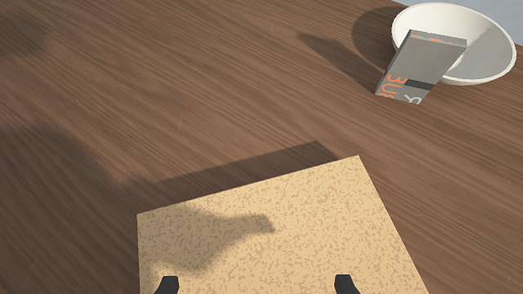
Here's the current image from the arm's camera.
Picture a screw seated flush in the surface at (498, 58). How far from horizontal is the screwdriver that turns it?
Approximately 36°
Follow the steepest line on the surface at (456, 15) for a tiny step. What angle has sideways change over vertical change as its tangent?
Approximately 32°
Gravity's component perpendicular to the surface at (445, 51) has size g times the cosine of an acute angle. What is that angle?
Approximately 90°
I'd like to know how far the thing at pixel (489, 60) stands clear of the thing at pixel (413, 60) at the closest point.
Approximately 0.5 centimeters
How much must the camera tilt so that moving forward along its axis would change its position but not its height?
Approximately 62°
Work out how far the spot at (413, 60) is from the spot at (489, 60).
Approximately 11.2 centimeters
